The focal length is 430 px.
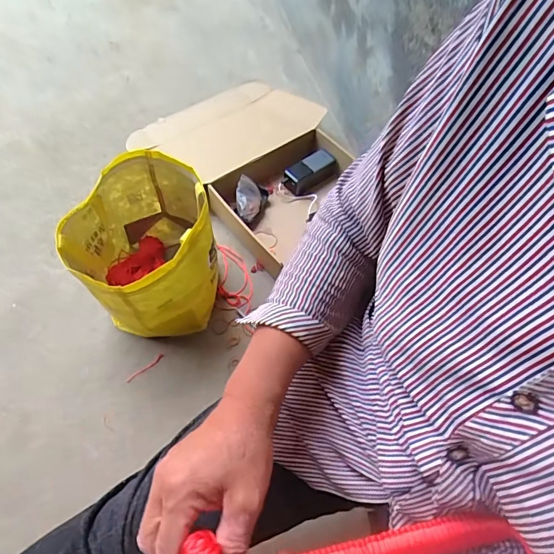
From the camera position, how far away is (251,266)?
3.003 ft

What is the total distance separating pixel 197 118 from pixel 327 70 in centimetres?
35.8

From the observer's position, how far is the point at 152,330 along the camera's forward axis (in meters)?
0.78

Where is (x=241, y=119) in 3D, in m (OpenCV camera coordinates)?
(-0.095, -0.416, 1.131)

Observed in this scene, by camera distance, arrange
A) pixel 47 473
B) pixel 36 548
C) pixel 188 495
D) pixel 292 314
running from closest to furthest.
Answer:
pixel 188 495 < pixel 292 314 < pixel 36 548 < pixel 47 473

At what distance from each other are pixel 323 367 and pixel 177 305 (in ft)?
1.29

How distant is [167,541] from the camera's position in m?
0.29

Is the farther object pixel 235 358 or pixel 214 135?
pixel 214 135

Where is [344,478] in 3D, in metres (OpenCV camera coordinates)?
(0.063, 0.188, 0.399)

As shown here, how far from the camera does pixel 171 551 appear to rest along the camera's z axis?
0.966ft

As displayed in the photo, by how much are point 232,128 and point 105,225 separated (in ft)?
1.63

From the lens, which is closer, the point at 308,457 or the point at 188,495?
the point at 188,495

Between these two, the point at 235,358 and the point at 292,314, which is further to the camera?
the point at 235,358

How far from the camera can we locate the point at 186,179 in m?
0.74

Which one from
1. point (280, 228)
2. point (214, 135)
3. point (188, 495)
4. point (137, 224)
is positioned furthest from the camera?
point (214, 135)

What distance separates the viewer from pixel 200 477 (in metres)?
0.30

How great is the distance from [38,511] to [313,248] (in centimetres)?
63.8

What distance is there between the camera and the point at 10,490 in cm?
68.8

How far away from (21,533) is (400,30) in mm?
1063

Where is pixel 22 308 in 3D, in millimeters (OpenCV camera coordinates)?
(-512, 63, 858)

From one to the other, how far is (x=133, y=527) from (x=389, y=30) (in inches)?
35.66

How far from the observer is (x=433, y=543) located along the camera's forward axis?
1.044ft

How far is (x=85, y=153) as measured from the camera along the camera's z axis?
3.340 ft
